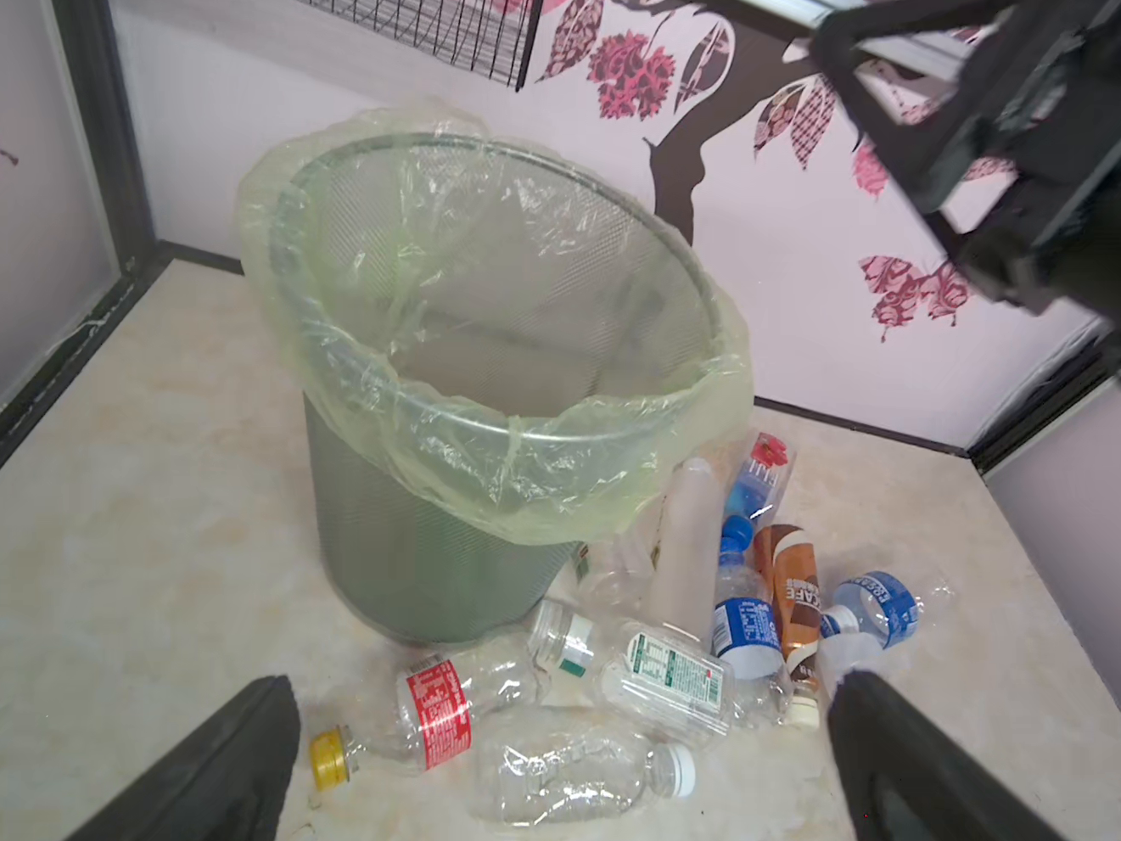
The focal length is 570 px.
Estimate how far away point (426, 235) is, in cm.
42.1
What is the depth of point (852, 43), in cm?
19.6
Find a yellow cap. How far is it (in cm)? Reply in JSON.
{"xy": [327, 747], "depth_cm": 35.2}
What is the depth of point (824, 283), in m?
0.730
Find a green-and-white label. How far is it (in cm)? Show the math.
Position in the image: (666, 666)
Edges: (628, 653), (721, 691)
Size in the image = sqrt((721 - 628)^2 + (691 - 653)^2) = 100 px
Physical size: about 7.7 cm
Depth = focal length * physical size / size in the image = 570 * 7.7 / 100 = 43.9 cm
